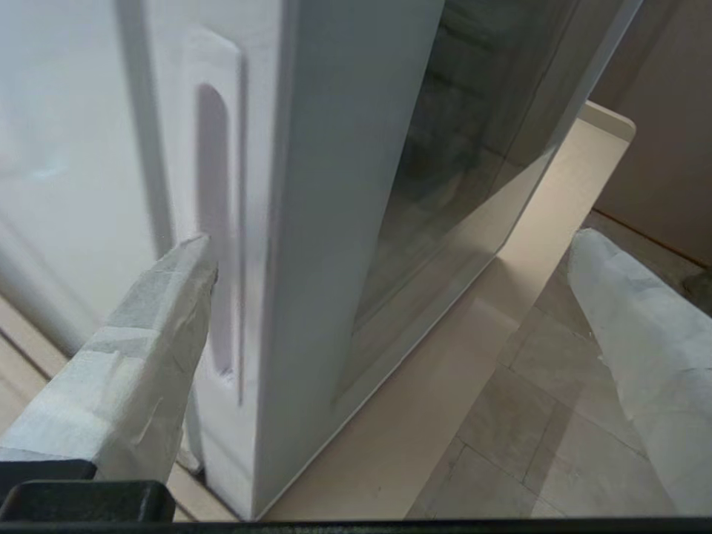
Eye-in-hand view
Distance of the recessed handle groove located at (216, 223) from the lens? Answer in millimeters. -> 125 mm
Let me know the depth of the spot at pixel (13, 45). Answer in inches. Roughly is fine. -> 6 in
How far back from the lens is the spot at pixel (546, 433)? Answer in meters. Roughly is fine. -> 1.43 m
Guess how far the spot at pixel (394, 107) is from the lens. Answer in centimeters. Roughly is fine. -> 13 cm
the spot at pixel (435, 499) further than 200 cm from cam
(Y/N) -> N
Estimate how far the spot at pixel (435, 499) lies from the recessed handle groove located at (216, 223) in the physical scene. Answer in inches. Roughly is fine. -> 50 in
